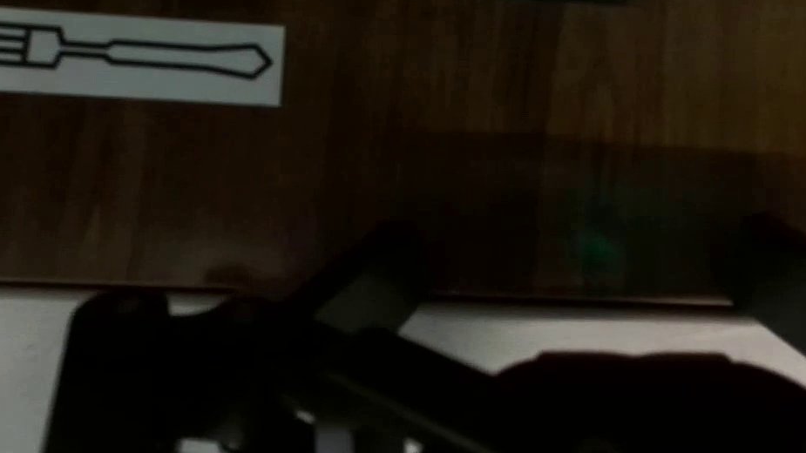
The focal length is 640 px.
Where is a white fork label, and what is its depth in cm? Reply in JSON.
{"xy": [113, 54], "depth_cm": 14.3}
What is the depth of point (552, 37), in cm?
15.3
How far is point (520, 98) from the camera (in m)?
0.15
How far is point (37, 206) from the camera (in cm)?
13.7
